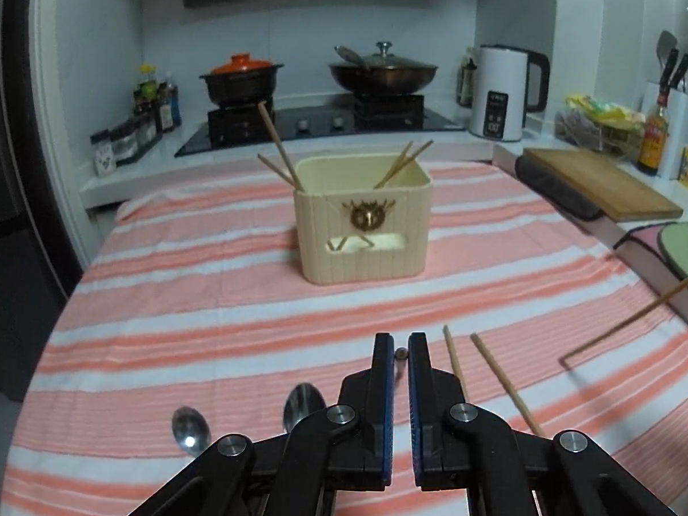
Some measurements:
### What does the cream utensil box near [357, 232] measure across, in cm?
about 15.4 centimetres

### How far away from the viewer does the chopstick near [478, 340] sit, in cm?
about 36.4 centimetres

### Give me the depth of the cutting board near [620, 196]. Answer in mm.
about 532 millimetres

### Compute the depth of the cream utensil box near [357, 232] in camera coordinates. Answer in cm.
about 40.6 centimetres

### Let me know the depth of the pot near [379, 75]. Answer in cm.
about 84.0 centimetres

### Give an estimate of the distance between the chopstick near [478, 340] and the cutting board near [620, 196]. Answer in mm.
about 405 millimetres

